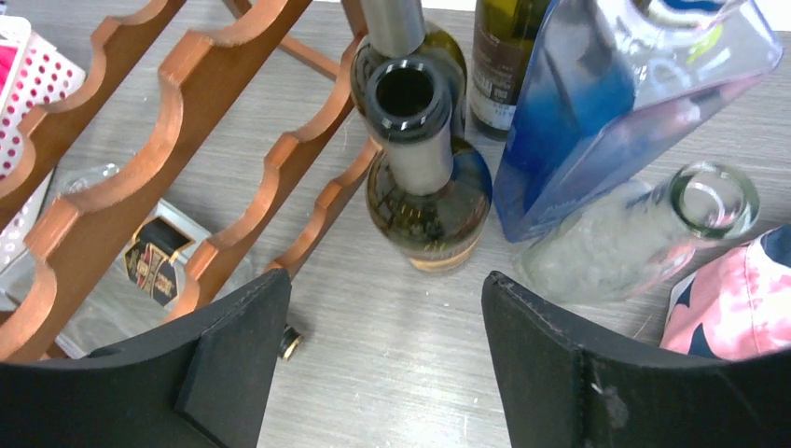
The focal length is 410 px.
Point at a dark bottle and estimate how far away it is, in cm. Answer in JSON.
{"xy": [429, 177], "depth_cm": 17.2}
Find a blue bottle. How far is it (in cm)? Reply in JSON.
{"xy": [638, 69], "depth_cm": 13.4}
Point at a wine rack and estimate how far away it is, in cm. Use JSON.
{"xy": [91, 218], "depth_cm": 18.0}
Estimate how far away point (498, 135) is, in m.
0.407
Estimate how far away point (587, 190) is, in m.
0.232
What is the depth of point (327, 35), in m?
0.478
